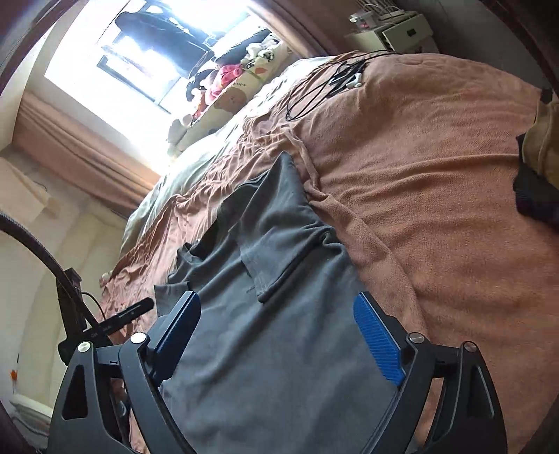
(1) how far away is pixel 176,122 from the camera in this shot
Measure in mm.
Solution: 1246 mm
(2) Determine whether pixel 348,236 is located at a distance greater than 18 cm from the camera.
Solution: Yes
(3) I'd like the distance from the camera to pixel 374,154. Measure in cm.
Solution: 27.7 cm
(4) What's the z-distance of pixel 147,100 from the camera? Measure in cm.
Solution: 173.1 cm
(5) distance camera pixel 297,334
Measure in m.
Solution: 0.229 m
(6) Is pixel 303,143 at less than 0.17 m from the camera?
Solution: No
